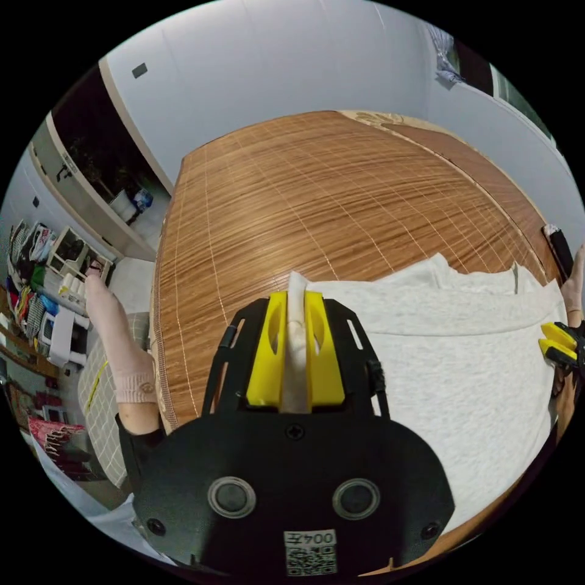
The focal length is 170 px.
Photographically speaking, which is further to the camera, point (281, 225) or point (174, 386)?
point (281, 225)

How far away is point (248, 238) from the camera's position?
22.8 cm

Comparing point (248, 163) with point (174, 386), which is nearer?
point (174, 386)

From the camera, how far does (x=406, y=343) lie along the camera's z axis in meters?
0.142

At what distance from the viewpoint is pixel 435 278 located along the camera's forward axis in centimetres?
15.8

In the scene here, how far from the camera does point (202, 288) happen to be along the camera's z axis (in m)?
0.205

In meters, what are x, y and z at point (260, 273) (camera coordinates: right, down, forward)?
(-0.043, -0.031, 0.202)

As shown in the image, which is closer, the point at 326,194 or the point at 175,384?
the point at 175,384

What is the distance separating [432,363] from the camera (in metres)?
0.129

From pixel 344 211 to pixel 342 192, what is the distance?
0.053 metres

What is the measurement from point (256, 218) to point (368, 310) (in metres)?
0.207

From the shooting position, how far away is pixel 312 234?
216mm

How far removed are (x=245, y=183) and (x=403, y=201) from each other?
1.004 feet

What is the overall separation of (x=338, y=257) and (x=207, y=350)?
18.6 cm

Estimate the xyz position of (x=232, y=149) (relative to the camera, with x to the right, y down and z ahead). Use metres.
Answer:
(-0.218, -0.512, 0.432)

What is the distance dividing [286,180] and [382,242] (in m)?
0.220

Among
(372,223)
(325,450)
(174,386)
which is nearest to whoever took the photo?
(325,450)

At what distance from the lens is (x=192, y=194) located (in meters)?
0.330

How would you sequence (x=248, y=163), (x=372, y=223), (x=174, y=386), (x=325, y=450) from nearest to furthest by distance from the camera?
1. (x=325, y=450)
2. (x=174, y=386)
3. (x=372, y=223)
4. (x=248, y=163)

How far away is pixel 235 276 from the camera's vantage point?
20.5 cm

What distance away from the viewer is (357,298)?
17.4 centimetres

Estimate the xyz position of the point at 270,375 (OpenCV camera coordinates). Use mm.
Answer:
(-11, 33, 70)

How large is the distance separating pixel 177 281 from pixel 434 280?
13.32 inches
